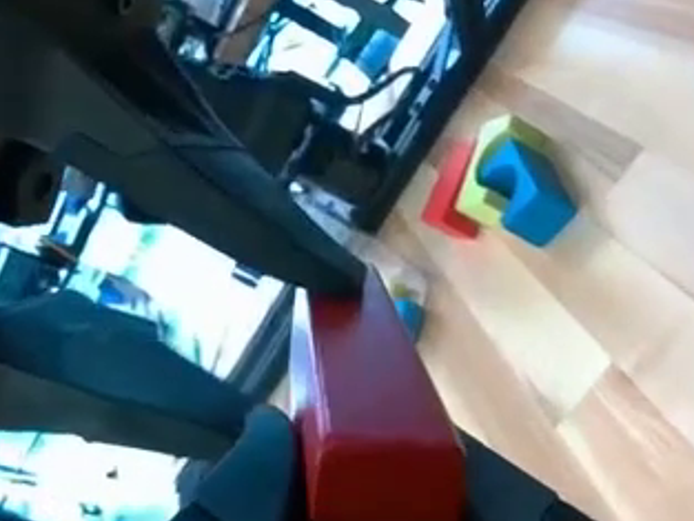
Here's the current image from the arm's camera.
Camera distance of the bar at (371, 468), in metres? 0.071 metres
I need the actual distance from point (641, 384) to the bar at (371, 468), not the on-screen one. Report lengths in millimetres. 289 millimetres
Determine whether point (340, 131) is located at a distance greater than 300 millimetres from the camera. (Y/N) Y
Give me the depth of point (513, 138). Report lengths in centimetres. 45.0 centimetres
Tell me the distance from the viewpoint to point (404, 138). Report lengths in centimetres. 60.4 centimetres
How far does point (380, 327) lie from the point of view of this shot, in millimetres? 104 millimetres
